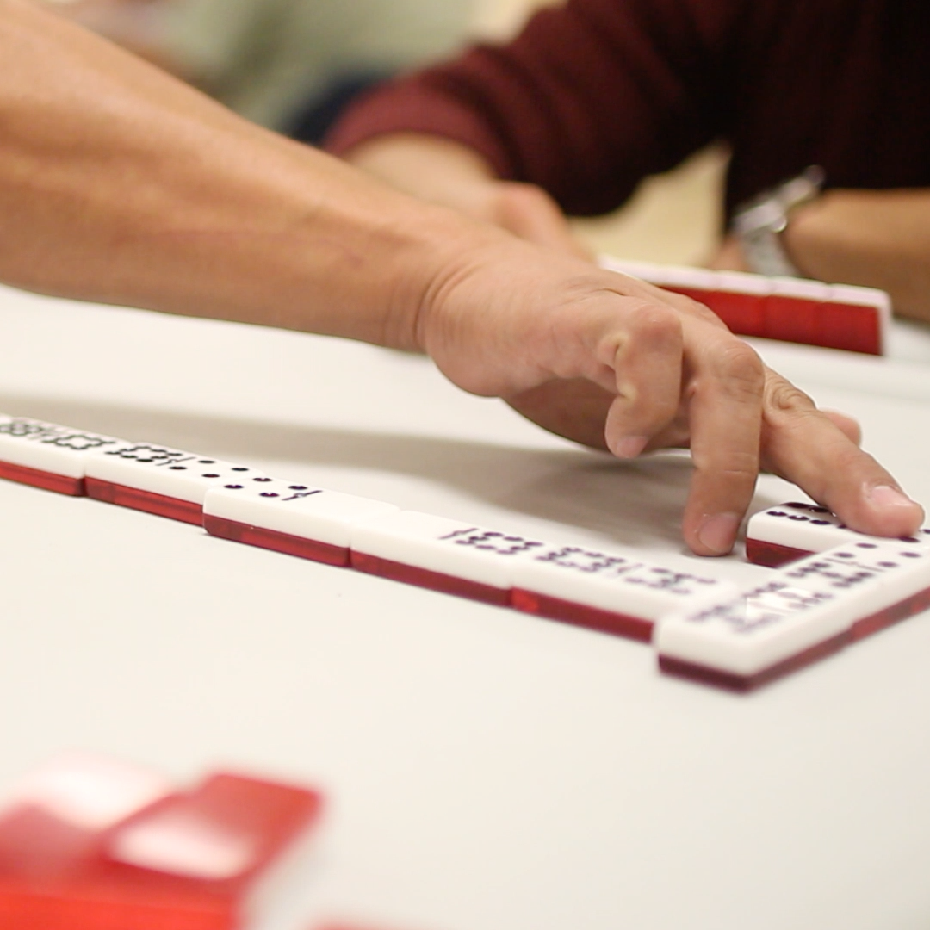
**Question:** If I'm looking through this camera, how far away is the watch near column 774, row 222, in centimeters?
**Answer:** 71.9 centimeters

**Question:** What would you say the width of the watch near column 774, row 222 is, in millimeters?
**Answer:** 37 millimeters

